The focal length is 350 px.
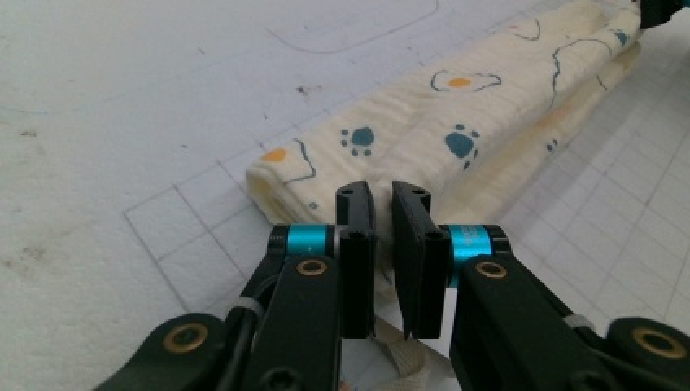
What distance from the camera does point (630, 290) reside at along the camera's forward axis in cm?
15.1

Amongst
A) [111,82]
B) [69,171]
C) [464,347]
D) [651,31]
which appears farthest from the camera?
[651,31]

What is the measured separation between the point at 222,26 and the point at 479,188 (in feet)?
0.537

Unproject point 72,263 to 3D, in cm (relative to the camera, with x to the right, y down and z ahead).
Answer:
(-8.9, 2.2, 11.4)

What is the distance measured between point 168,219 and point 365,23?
0.577ft

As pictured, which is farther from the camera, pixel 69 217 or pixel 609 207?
pixel 609 207

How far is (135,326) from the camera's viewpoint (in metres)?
0.107

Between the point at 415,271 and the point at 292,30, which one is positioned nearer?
the point at 415,271

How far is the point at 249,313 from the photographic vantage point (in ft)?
0.212

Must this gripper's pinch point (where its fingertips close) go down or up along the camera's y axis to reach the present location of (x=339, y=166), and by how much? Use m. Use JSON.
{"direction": "up", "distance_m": 0.018}

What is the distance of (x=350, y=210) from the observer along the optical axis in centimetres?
8.7

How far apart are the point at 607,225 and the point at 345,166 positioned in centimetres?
13.6

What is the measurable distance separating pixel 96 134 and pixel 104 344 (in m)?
0.085

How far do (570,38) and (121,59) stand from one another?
25.3cm

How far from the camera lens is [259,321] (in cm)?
6.5

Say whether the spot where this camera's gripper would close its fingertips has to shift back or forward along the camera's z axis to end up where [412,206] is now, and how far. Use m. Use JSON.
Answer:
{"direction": "back", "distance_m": 0.025}

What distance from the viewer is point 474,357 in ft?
0.218

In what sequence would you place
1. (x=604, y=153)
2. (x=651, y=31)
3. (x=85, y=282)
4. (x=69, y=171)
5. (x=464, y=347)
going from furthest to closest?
(x=651, y=31), (x=604, y=153), (x=69, y=171), (x=85, y=282), (x=464, y=347)

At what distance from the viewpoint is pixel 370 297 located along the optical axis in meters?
0.079

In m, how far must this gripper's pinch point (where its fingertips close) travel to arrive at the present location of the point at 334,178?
0.019

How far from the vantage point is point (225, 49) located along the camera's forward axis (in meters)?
0.188

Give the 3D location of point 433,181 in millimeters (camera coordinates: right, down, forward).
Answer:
(30, -5, 120)

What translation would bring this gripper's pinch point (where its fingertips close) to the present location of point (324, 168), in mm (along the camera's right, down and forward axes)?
(-17, -17, 8)

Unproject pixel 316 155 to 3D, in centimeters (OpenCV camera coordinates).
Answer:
(-1.0, -1.4, 12.7)

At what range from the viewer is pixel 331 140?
0.459 feet

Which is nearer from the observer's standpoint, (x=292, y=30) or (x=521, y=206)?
(x=521, y=206)

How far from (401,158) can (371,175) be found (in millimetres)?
12
